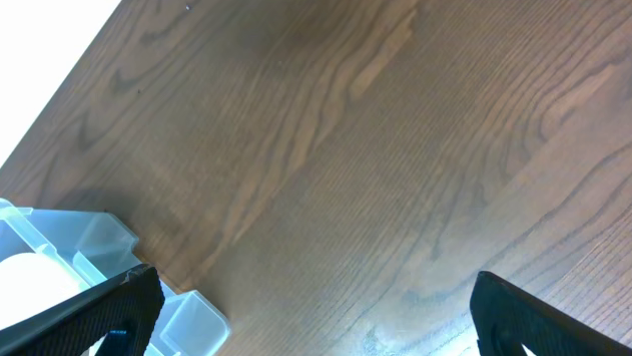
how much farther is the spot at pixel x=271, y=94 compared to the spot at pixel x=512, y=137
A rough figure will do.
Roughly 6 centimeters.
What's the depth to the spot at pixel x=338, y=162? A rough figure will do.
Estimated at 37 centimeters.
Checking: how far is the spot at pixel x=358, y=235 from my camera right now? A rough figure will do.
Looks like 36 centimeters.
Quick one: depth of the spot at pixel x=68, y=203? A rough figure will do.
Approximately 45 centimeters.
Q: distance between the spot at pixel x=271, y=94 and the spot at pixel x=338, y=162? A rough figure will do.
About 12 centimeters apart.
